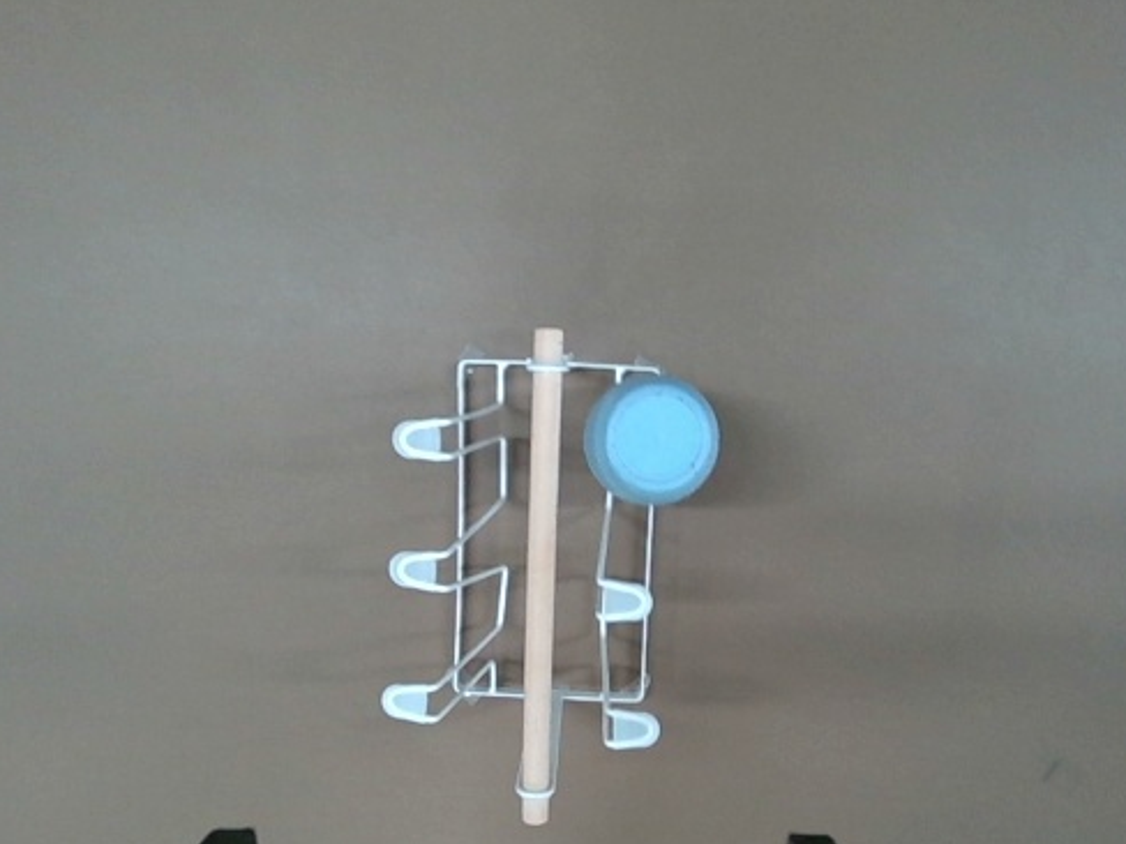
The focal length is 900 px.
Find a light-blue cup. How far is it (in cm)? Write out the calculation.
Pixel: (649, 430)
Edge pixels: (584, 439), (718, 439)
Apparent span = 718 - 584 = 134 px
Real span ≈ 6.8 cm
Distance from the camera = focal length × real span / apparent span = 900 × 6.8 / 134 = 45.7 cm
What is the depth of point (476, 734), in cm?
64.5
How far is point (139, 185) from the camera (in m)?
0.579
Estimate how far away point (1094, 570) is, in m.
0.611
